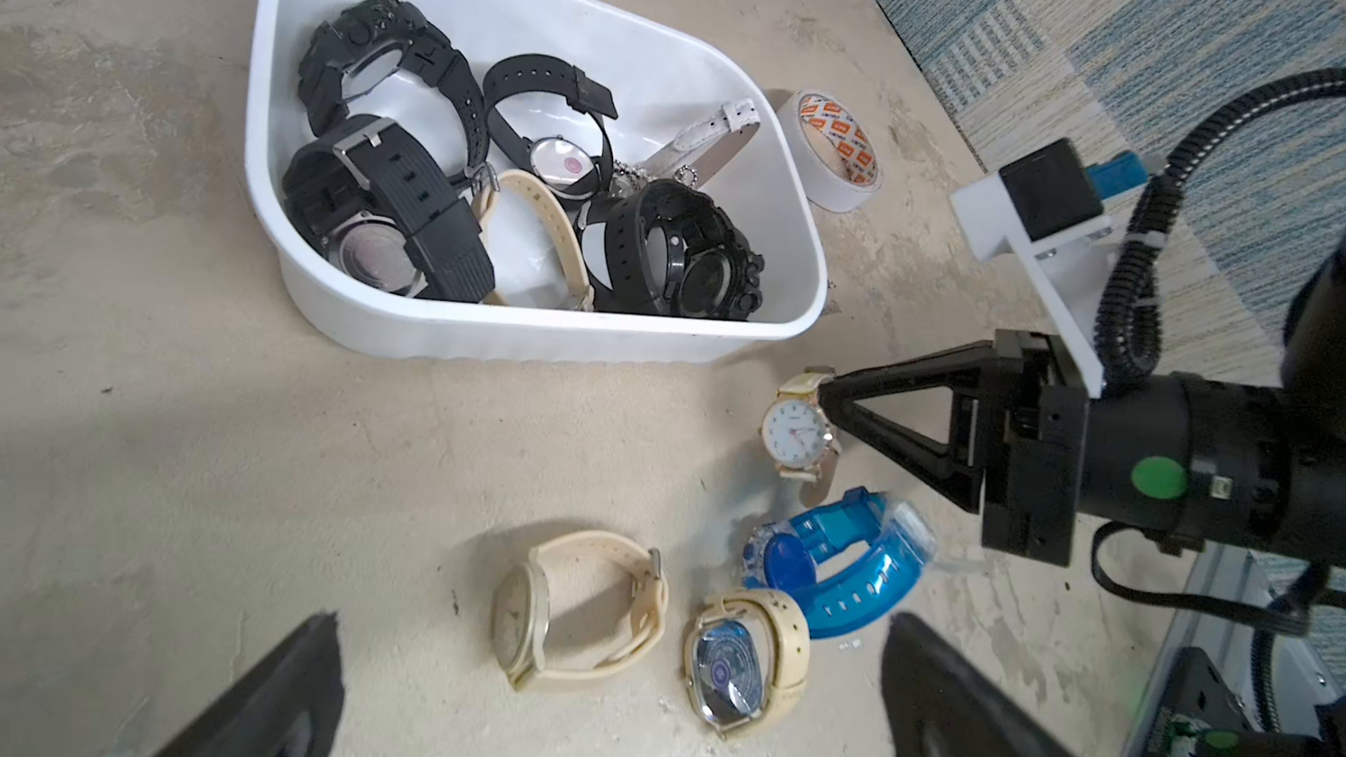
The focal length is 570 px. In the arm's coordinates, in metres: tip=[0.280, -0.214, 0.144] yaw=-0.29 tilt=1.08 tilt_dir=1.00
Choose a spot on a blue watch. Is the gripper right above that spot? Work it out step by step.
Blue watch: pixel (849, 600)
Going straight down, the gripper lands at: (440, 660)
Error right in the image ≈ 0.132 m
Error up in the image ≈ 0.016 m
Image right, in the arm's axes = (cos(yaw), sin(yaw)) = (cos(-0.29), sin(-0.29)) = (0.958, -0.286)
Image up, in the arm's axes = (-sin(yaw), cos(yaw)) = (0.286, 0.958)
Move = error right × image right + error up × image up = 0.132 × (0.958, -0.286) + 0.016 × (0.286, 0.958) = (0.131, -0.022) m
Target = tip + move = (0.280, -0.214) + (0.131, -0.022) = (0.411, -0.236) m
Distance to move = √(0.131² + (-0.022)²) = 0.133 m
Lined up (within 0.02 m)? 0.133 ≥ 0.02, so no
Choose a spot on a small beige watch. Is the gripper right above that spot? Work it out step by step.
Small beige watch: pixel (798, 433)
Going straight down, the gripper lands at: (440, 660)
Error right in the image ≈ 0.154 m
Error up in the image ≈ 0.091 m
Image right, in the arm's axes = (cos(yaw), sin(yaw)) = (cos(-0.29), sin(-0.29)) = (0.958, -0.286)
Image up, in the arm's axes = (-sin(yaw), cos(yaw)) = (0.286, 0.958)
Move = error right × image right + error up × image up = 0.154 × (0.958, -0.286) + 0.091 × (0.286, 0.958) = (0.174, 0.043) m
Target = tip + move = (0.280, -0.214) + (0.174, 0.043) = (0.454, -0.171) m
Distance to move = √(0.174² + 0.043²) = 0.179 m
Lined up (within 0.02 m)? 0.179 ≥ 0.02, so no
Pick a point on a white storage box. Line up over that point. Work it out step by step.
White storage box: pixel (498, 12)
Going straight down, the gripper lands at: (440, 660)
Error right in the image ≈ -0.023 m, ignoring height (the point only appears right of the landing spot because of the viewpoint)
Error up in the image ≈ 0.244 m
Image right, in the arm's axes = (cos(yaw), sin(yaw)) = (cos(-0.29), sin(-0.29)) = (0.958, -0.286)
Image up, in the arm's axes = (-sin(yaw), cos(yaw)) = (0.286, 0.958)
Move = error right × image right + error up × image up = -0.023 × (0.958, -0.286) + 0.244 × (0.286, 0.958) = (0.048, 0.240) m
Target = tip + move = (0.280, -0.214) + (0.048, 0.240) = (0.328, 0.026) m
Distance to move = √(0.048² + 0.240²) = 0.245 m
Lined up to begin with (within 0.02 m)? 0.245 ≥ 0.02, so no
